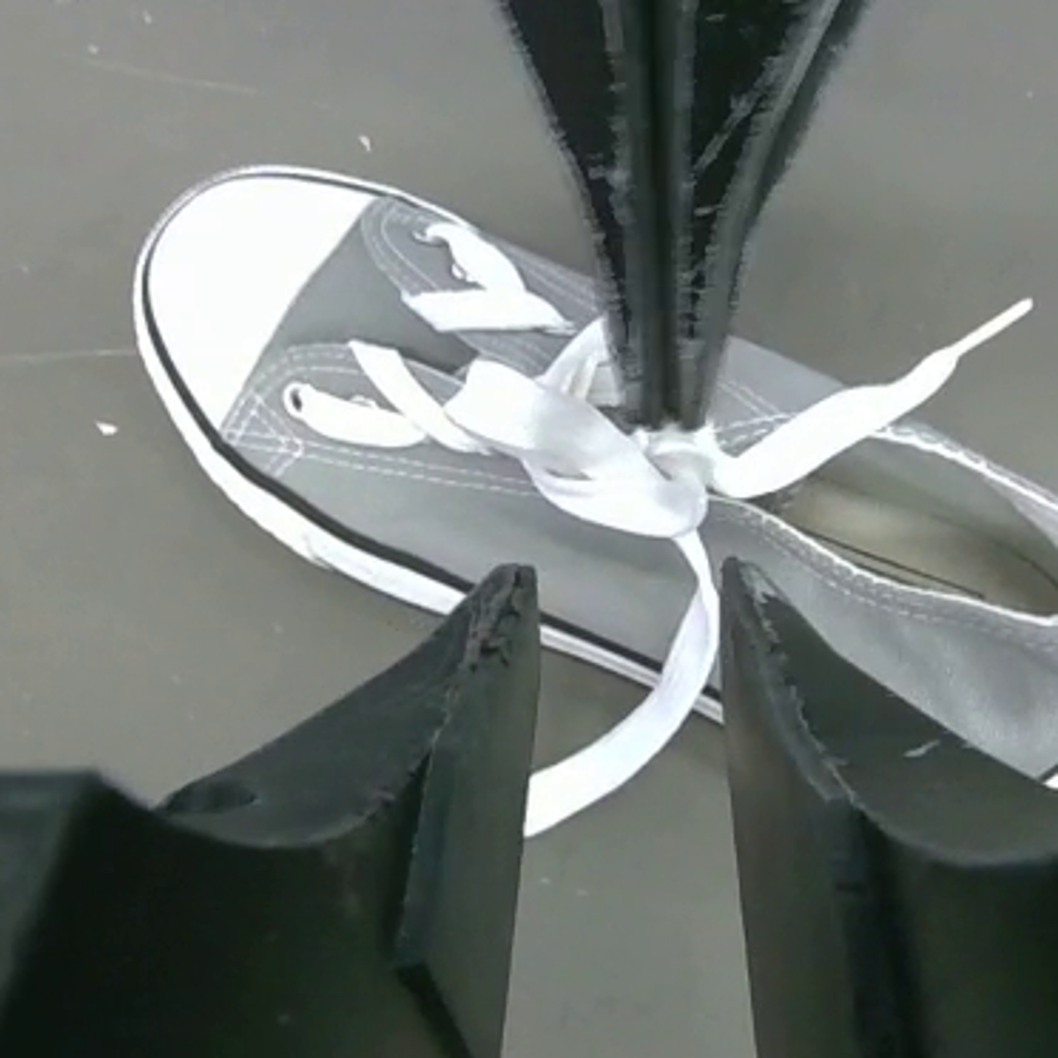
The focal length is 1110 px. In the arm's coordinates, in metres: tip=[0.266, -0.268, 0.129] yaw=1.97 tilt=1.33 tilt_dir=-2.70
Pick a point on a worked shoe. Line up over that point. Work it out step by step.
Worked shoe: at (248, 282)
Spot straight below the gripper: (720, 755)
Gap right in the picture ≈ -0.105 m
Gap up in the picture ≈ 0.106 m
Picture right, in the arm's axes = (cos(yaw), sin(yaw)) = (cos(1.97), sin(1.97)) = (-0.389, 0.921)
Picture up, in the arm's axes = (-sin(yaw), cos(yaw)) = (-0.921, -0.389)
Move = gap right · picture right + gap up · picture up = -0.105 · (-0.389, 0.921) + 0.106 · (-0.921, -0.389) = (-0.057, -0.138) m
Target = tip + move = (0.266, -0.268) + (-0.057, -0.138) = (0.209, -0.406) m
Distance to move = √((-0.057)² + (-0.138)²) = 0.149 m
Already lined up (within 0.02 m)? 0.149 ≥ 0.02, so no
